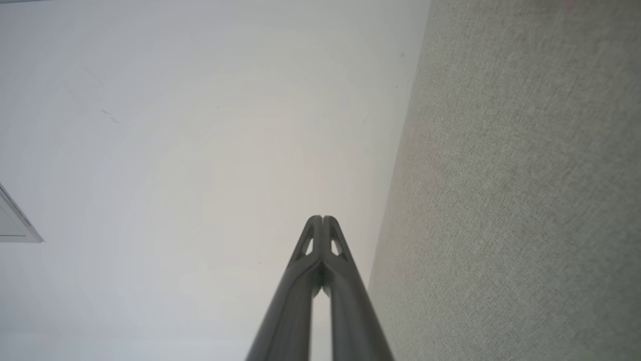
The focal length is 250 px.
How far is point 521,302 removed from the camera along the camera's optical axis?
0.144 meters

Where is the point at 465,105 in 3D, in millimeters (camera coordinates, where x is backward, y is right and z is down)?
(-201, 120, -61)

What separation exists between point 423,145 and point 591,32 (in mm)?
177

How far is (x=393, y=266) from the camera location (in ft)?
1.229

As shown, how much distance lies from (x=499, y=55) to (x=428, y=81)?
11.8 centimetres

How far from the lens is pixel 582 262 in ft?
0.362

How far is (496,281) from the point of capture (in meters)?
0.164

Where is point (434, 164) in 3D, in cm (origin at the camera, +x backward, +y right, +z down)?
(-25.1, 11.6, -1.6)

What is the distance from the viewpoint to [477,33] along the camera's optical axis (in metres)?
0.187

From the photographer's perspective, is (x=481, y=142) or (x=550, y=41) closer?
(x=550, y=41)

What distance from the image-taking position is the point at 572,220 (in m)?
0.116

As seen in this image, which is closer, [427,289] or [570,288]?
[570,288]

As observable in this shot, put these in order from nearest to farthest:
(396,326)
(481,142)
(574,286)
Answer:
1. (574,286)
2. (481,142)
3. (396,326)

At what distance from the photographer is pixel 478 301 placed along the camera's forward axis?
0.181m

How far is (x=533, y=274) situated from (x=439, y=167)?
12.3cm

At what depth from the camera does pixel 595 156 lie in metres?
0.105

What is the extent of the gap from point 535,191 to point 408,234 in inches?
7.64

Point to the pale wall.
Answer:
[175,151]
